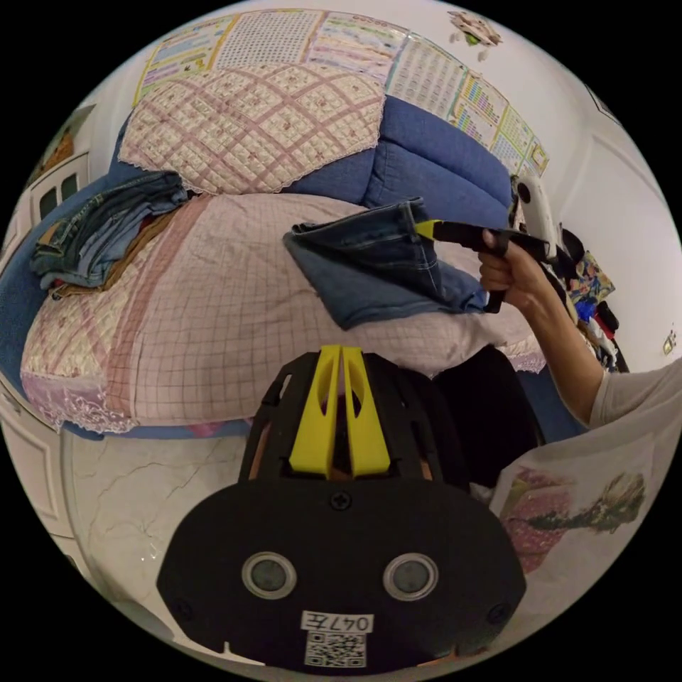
A straight line from the surface at column 290, row 458 to the surface at column 349, row 336 would be 0.310 meters long.
A straight line from the surface at column 225, row 217 to the surface at column 190, row 423 would be 0.664 meters long.
A straight line from the surface at column 218, row 417 to the surface at column 474, row 314 would be 0.711 meters long.
The surface at column 218, row 417 appears at a camera distance of 0.264 meters.
Looking at the surface at column 290, row 458 and the surface at column 225, row 217, the one further back is the surface at column 225, row 217.
